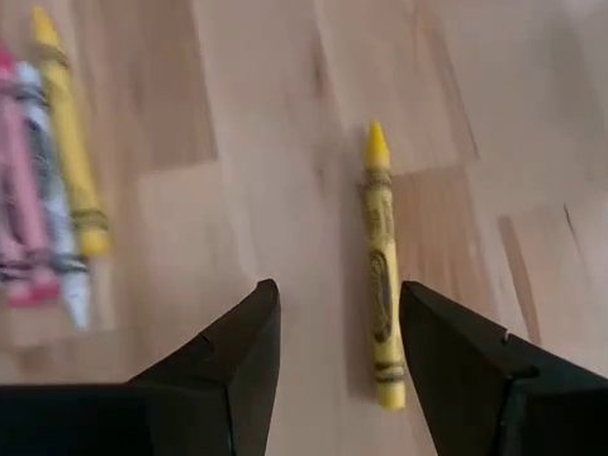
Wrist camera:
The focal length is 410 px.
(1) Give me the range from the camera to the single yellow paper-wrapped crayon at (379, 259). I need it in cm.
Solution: 13.2 cm.
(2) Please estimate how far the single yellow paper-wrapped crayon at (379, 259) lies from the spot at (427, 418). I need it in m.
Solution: 0.054 m.
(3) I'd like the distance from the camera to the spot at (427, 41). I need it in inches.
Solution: 5.8 in.
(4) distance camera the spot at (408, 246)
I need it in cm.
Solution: 13.7 cm.
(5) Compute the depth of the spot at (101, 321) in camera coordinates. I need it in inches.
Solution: 5.3 in.
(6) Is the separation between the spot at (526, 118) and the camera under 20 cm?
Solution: Yes.
